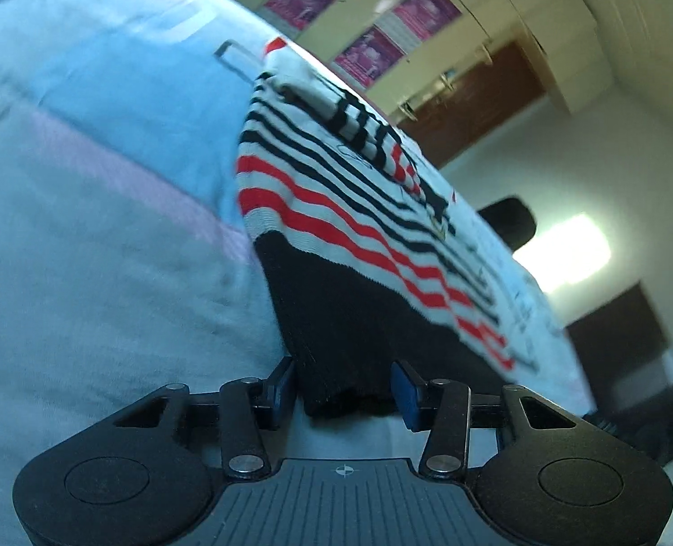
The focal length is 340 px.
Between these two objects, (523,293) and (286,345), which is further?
(523,293)

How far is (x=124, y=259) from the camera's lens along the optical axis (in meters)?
0.12

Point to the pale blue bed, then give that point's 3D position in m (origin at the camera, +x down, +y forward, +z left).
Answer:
[98, 200], at (-0.034, 0.120, 0.106)

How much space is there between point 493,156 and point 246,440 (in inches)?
166.83

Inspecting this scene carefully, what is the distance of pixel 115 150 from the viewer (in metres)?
0.14

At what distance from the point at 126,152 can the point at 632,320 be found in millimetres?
2447

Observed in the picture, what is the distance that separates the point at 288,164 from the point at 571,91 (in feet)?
13.21

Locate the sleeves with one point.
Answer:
(368, 119)

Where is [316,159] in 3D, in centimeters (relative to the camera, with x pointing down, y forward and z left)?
(-10.8, 30.6, 1.9)

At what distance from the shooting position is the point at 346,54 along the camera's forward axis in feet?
7.71

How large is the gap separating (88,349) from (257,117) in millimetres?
236

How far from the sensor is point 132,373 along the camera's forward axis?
102 mm

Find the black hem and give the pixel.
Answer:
(341, 380)

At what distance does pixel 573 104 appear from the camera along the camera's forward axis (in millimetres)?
2751

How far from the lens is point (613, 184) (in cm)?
230.4

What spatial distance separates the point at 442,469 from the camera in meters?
0.06

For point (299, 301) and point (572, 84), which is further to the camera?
point (572, 84)

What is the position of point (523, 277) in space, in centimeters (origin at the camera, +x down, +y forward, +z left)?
(0.8, 105.2, -65.8)

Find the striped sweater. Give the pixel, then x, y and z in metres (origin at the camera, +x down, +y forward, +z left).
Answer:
(345, 227), at (-0.037, 0.270, -0.007)

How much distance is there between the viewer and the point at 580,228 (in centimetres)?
248.1

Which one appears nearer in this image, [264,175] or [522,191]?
[264,175]
